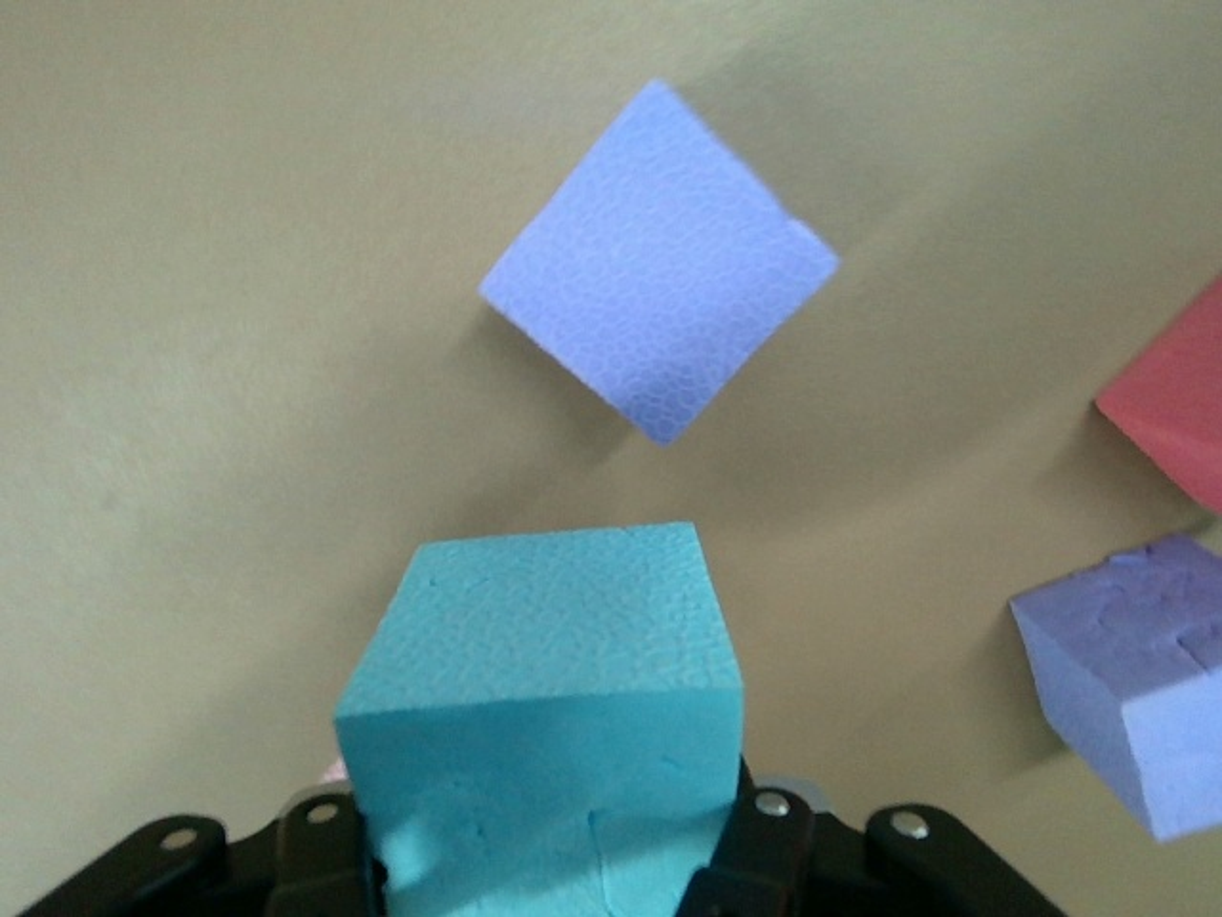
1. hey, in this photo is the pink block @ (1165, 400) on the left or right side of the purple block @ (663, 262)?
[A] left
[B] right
B
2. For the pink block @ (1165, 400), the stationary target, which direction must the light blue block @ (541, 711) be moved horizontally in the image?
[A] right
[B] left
A
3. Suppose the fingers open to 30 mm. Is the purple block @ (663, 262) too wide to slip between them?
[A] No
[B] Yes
B
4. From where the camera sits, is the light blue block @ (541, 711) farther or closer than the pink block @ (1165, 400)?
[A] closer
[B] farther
A
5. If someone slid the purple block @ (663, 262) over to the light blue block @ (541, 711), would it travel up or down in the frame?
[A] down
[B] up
A
